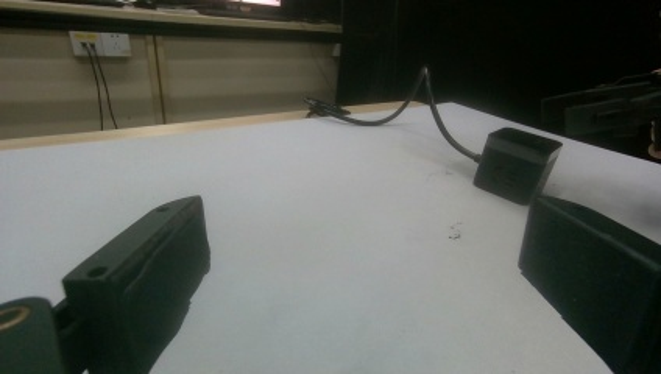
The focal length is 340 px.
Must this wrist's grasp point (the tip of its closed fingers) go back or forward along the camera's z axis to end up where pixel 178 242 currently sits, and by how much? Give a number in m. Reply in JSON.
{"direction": "back", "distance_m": 0.038}

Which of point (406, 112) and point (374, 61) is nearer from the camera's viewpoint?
point (406, 112)

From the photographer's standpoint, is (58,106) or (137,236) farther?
(58,106)

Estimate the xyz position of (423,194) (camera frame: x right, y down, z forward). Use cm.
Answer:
(9.1, 0.7, 33.4)

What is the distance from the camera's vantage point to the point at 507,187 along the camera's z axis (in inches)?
13.16

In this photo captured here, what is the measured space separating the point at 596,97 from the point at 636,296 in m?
0.325

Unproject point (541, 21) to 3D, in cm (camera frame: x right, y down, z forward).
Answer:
(53.3, -42.0, 84.7)

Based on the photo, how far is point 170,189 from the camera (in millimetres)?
292

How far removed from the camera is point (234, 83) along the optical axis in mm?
1553

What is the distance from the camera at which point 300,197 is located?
30.3 cm

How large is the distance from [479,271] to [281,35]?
5.110ft

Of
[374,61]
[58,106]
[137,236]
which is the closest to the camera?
[137,236]

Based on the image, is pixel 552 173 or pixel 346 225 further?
pixel 552 173

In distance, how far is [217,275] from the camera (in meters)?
0.208

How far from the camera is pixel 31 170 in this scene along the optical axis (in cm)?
29.5

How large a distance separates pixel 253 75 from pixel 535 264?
165.5 centimetres

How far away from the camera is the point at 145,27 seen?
122.7cm

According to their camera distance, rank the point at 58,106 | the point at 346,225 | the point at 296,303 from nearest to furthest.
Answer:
the point at 296,303, the point at 346,225, the point at 58,106

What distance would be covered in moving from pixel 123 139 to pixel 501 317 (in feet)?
1.293

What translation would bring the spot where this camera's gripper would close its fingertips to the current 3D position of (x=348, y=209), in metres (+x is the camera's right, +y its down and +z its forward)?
(0.006, 0.012, 0.180)

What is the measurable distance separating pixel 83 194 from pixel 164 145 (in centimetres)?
11.3

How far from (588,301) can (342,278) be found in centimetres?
15.8

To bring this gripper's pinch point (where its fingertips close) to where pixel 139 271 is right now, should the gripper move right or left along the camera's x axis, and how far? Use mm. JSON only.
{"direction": "left", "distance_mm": 45}

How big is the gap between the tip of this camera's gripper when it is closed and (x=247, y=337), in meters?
0.104

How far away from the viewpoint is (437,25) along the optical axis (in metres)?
1.172

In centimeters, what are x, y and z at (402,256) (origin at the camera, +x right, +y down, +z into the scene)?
(5.2, 5.0, 24.3)

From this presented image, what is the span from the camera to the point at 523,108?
0.913 meters
